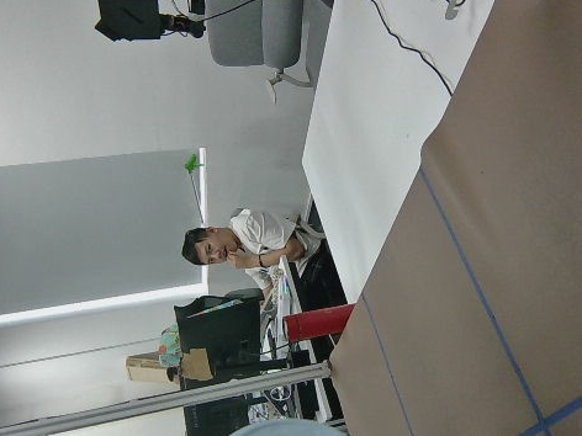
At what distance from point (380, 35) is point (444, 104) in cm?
29.5

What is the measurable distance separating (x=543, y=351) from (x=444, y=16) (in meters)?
0.570

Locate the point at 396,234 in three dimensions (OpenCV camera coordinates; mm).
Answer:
(183, 29, 976)

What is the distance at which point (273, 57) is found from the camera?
2.691m

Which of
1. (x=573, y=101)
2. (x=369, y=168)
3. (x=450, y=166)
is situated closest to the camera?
(x=573, y=101)

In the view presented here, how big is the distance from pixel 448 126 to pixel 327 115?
2.737ft

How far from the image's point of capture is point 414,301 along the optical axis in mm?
939

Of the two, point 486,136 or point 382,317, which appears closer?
point 486,136

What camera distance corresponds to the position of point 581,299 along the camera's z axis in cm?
56.0

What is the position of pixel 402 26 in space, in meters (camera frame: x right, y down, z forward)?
(0.214, -0.367, 1.089)

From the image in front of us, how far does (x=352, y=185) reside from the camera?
1.465 meters

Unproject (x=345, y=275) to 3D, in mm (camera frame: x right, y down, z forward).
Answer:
(156, 163, 1605)

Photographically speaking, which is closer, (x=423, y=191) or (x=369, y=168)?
(x=423, y=191)

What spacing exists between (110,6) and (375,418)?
1.014 meters

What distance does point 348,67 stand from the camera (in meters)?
1.379

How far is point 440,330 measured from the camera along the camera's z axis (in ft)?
2.836

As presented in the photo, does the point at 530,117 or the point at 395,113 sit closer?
the point at 530,117

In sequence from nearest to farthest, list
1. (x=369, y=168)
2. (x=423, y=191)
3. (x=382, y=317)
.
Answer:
1. (x=423, y=191)
2. (x=382, y=317)
3. (x=369, y=168)

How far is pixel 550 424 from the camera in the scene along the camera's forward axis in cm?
63.2

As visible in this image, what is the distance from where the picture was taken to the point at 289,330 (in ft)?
4.481

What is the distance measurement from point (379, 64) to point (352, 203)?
0.397 meters

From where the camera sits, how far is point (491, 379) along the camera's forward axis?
74.2cm

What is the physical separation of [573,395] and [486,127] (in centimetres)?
32.1
